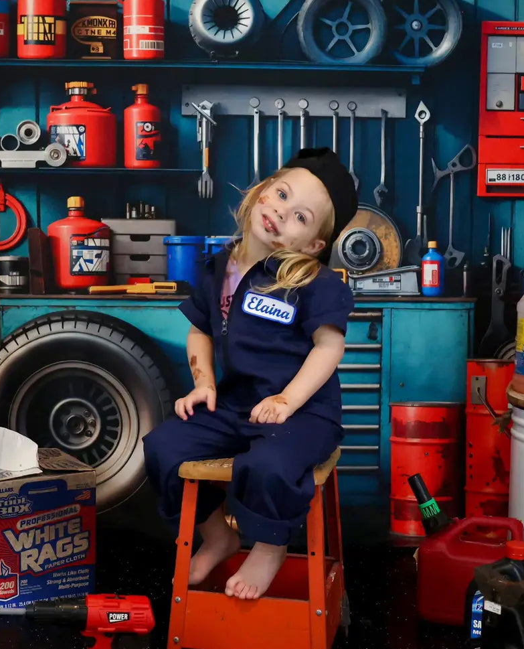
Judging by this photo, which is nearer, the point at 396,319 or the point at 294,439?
the point at 294,439

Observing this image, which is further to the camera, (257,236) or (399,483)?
(399,483)

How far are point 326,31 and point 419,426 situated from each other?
1.29 m

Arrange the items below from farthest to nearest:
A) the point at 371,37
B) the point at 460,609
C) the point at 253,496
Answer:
the point at 371,37 > the point at 460,609 > the point at 253,496

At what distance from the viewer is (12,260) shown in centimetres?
276

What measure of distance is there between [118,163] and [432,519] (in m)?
1.46

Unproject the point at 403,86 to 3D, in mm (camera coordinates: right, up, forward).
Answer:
(457, 767, 2756)

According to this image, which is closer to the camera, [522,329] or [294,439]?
[294,439]

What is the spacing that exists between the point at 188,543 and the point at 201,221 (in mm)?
1225

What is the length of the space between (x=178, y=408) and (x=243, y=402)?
151 millimetres

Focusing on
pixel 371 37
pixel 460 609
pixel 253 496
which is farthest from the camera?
pixel 371 37

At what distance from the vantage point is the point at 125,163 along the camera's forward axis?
2.76 metres

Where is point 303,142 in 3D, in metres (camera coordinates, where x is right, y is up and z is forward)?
(0.13, 0.59, 2.77)

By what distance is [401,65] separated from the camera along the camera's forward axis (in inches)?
107

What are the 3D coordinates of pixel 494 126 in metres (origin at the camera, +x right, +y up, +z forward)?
(0.75, 0.63, 2.74)

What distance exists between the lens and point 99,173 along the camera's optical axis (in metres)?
2.77

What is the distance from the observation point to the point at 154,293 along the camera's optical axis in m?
2.76

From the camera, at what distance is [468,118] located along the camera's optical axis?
2.76m

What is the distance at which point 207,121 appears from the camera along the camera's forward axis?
2.76 meters

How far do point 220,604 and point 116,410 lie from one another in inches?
42.7

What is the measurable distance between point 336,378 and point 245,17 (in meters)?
1.29

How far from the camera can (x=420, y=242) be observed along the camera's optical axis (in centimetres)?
278

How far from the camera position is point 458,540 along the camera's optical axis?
2186 millimetres
